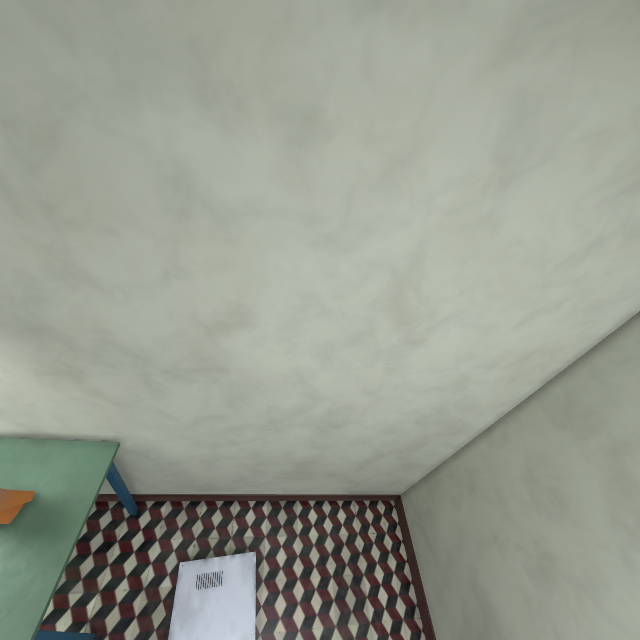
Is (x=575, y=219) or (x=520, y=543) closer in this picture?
(x=575, y=219)

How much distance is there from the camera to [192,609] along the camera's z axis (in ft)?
4.53

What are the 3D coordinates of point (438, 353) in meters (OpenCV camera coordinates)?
(0.401, 0.113, 0.965)

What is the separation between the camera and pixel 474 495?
1.40 m

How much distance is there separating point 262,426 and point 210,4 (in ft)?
3.99

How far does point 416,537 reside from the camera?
5.853 feet

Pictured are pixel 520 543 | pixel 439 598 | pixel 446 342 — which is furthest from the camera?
pixel 439 598

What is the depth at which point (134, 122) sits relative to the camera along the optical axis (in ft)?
1.58

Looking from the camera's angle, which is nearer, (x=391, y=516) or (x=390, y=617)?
(x=390, y=617)

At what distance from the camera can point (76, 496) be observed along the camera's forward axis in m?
1.03

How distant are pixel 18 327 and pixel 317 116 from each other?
923 millimetres

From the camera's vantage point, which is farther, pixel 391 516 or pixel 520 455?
pixel 391 516

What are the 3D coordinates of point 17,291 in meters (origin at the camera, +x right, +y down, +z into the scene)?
(-0.729, -0.069, 0.687)

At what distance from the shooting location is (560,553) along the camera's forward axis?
1.01 m

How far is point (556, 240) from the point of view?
69.8 centimetres

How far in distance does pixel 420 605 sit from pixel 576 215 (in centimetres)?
213.9

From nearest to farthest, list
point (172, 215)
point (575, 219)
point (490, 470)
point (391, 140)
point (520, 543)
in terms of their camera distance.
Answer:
point (391, 140) → point (172, 215) → point (575, 219) → point (520, 543) → point (490, 470)

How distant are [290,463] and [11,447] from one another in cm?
113.8

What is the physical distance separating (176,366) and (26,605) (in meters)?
0.79

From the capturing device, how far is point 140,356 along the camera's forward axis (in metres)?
0.87

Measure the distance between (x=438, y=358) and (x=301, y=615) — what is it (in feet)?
5.33

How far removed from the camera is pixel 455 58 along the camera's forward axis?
456 millimetres

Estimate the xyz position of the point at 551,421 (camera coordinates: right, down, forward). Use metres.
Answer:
(0.895, 0.392, 1.102)
